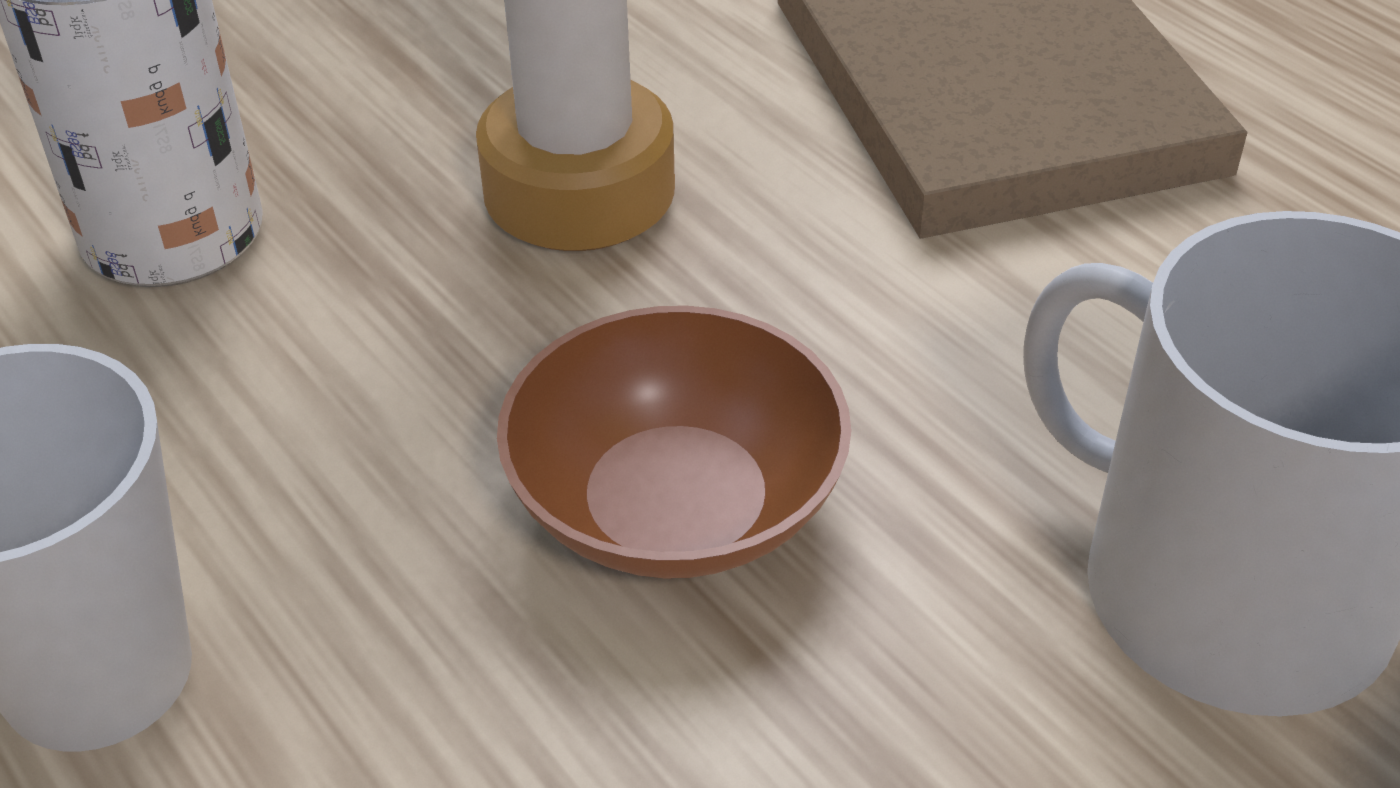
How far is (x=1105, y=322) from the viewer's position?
1.926 feet

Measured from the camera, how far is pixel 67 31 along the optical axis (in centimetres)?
52.6

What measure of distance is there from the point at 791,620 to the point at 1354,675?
0.155 meters

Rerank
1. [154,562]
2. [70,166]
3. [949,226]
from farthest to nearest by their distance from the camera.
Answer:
[949,226] → [70,166] → [154,562]

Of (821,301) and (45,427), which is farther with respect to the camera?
(821,301)

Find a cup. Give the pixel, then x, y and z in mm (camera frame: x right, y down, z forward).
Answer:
(96, 574), at (-147, 44, 416)

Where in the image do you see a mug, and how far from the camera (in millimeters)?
[1228,495], 423 millimeters

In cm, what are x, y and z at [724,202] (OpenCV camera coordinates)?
(0.9, -7.1, 63.6)

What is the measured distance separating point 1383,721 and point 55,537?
0.351 meters

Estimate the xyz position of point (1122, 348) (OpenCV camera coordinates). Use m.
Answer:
(0.143, -0.015, 0.578)

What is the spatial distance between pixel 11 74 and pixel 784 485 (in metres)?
0.388

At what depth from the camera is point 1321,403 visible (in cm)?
49.9

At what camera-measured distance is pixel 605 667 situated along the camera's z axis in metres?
0.486

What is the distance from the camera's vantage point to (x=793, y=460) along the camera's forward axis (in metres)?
0.528

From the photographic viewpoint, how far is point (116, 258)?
592 millimetres

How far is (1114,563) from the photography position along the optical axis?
1.571ft

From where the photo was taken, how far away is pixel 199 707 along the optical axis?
0.478 meters

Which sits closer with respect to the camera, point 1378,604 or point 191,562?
point 1378,604

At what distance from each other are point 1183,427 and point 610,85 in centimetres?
24.9
